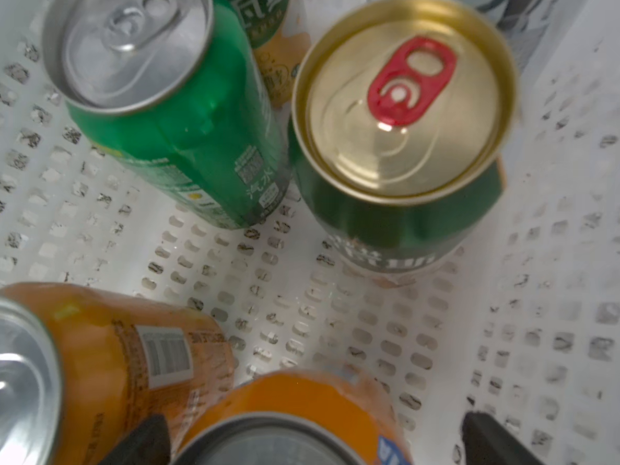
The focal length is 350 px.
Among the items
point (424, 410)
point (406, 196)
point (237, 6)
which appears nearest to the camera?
point (406, 196)

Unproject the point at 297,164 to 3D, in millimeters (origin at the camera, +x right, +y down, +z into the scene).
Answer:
(-3, -17, 96)

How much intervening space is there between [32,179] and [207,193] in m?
0.081

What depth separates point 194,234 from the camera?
212 millimetres

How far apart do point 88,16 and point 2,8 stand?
0.051 metres

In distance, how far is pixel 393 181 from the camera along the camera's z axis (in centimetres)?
8.3

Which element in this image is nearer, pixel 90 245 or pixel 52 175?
pixel 52 175

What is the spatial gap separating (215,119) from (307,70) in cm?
3.4

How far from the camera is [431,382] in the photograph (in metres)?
0.174

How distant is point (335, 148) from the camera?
89 mm

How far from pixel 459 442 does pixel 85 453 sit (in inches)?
6.23

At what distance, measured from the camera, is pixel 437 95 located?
0.282 feet

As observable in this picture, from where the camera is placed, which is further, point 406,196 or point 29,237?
point 29,237

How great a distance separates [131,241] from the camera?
0.213 meters

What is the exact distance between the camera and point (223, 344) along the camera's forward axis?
177mm

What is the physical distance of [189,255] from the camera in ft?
0.684

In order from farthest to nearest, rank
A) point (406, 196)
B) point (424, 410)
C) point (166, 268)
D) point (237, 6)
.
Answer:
point (166, 268) → point (424, 410) → point (237, 6) → point (406, 196)

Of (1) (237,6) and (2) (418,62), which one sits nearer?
(2) (418,62)

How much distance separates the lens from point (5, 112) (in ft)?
0.445

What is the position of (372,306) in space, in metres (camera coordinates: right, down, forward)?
(0.033, 0.037, 0.187)

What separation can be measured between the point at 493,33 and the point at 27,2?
6.39 inches

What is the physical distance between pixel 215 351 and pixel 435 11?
147 millimetres

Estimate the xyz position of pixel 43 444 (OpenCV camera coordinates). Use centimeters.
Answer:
(-5.8, 4.3, 7.5)
